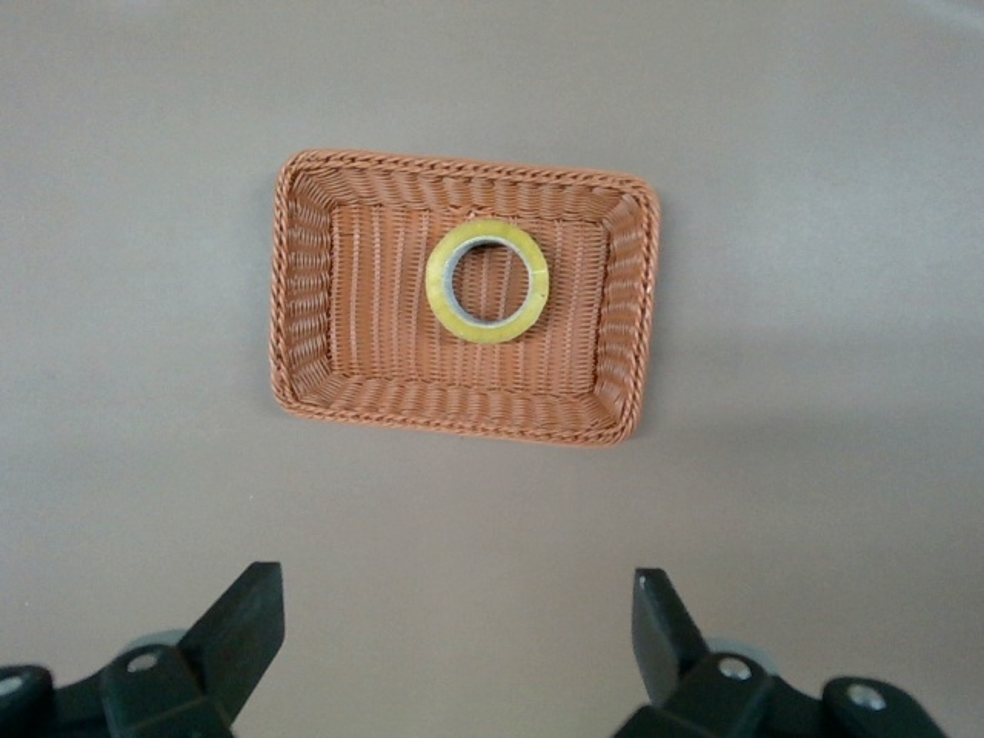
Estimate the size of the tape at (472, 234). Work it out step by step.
Actual size ≈ 11.2 cm
Edge pixels: (487, 220), (487, 342)
Apparent size = 342 − 220 = 122 px
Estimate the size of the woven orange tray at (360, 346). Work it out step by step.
Actual size ≈ 34.5 cm
Edge pixels: (273, 281), (651, 313)
Apparent size = √((651 − 273)² + (313 − 281)²) = 379 px
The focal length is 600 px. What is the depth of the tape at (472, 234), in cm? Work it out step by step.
Depth = focal length × actual size ÷ apparent size = 600 × 11.2 ÷ 122 = 55.1 cm
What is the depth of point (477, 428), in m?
0.558
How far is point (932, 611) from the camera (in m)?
0.623
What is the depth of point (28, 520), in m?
0.651
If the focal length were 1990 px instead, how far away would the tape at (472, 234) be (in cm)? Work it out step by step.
Depth = focal length × actual size ÷ apparent size = 1990 × 11.2 ÷ 122 = 182.7 cm
